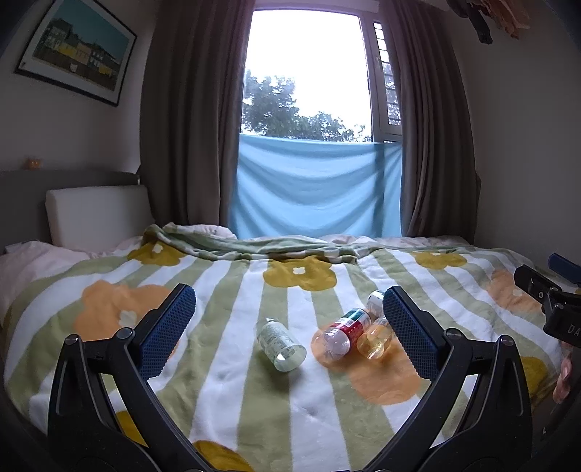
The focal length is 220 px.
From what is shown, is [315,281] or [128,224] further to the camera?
[128,224]

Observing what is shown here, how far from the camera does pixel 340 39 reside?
1.145 meters

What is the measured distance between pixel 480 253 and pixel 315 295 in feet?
2.338

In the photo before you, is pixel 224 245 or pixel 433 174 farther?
pixel 433 174

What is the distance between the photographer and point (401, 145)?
1.252m

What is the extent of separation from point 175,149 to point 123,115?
1.275 ft

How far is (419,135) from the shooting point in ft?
3.524

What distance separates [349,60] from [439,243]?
1.302 m

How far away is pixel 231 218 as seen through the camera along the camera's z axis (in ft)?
4.143

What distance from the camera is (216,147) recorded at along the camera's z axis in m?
1.014

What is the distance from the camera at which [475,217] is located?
1064 mm

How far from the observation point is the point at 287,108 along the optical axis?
123.1 centimetres

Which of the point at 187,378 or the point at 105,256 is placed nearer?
the point at 187,378

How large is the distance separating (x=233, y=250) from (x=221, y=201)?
392mm

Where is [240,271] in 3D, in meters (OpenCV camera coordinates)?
(-0.157, 0.145, 0.697)

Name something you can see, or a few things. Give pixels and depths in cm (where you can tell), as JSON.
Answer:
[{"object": "white pillow", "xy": [96, 214]}, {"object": "striped floral blanket", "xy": [232, 391], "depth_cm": 26.3}, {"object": "red-labelled bottle", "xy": [343, 330], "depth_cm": 35.8}, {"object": "pale green label", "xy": [280, 344], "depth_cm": 32.4}, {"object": "amber bottle", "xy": [376, 339], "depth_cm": 35.4}, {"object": "blue cloth", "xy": [316, 189], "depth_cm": 128.1}]

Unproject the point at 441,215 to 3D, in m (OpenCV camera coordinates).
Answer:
(0.924, -0.064, 1.137)

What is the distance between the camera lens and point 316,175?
4.171ft
